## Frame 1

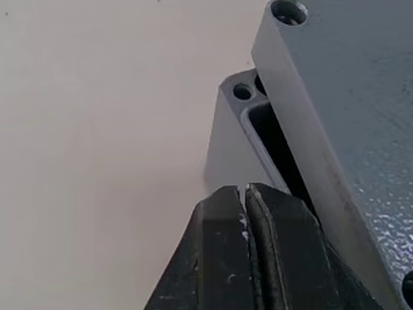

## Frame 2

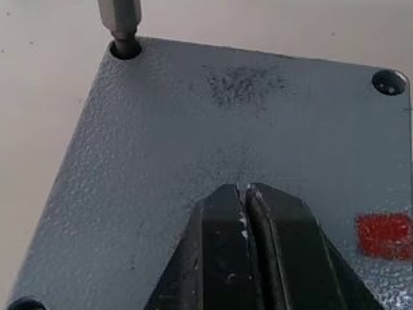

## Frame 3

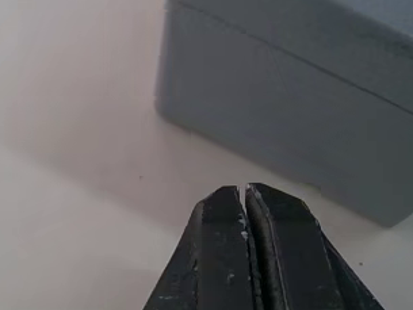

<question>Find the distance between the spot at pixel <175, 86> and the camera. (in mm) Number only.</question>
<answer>126</answer>
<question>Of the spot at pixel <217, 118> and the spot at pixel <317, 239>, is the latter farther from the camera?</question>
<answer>No</answer>
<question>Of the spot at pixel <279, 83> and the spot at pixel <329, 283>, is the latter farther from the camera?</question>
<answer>No</answer>
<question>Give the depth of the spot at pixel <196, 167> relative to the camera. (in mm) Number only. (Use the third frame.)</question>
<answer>133</answer>
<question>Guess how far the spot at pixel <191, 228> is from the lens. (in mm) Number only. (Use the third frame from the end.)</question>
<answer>82</answer>
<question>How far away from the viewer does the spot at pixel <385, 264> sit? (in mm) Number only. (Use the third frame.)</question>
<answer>131</answer>
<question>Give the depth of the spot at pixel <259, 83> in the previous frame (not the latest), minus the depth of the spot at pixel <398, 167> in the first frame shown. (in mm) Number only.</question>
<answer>20</answer>
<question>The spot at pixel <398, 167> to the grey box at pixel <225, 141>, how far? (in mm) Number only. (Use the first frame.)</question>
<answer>39</answer>
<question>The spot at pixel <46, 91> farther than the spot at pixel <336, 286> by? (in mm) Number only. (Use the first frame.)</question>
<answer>96</answer>
